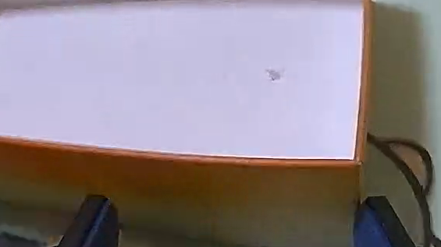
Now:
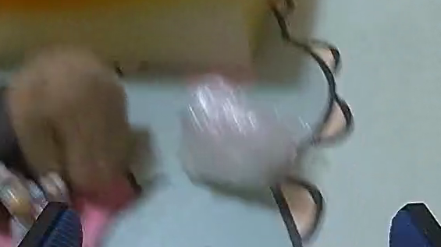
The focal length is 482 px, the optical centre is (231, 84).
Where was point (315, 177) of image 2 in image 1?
out of view
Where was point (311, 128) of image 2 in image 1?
out of view
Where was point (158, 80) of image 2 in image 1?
hidden
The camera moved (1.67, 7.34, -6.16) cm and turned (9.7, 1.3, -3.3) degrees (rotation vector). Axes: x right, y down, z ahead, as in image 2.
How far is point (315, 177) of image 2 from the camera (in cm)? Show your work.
Match in image 1: out of view, so can't triangulate
Depth by eye ≈ 17.3 cm
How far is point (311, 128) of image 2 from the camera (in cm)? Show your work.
Match in image 1: out of view, so can't triangulate
Depth by eye ≈ 19.1 cm
